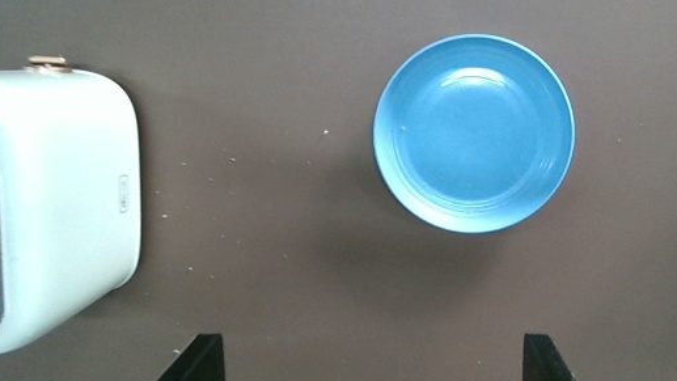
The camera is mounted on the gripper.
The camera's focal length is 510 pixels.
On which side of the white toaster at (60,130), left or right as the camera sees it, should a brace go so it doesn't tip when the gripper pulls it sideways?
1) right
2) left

1

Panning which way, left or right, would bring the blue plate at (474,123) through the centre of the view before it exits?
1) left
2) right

2

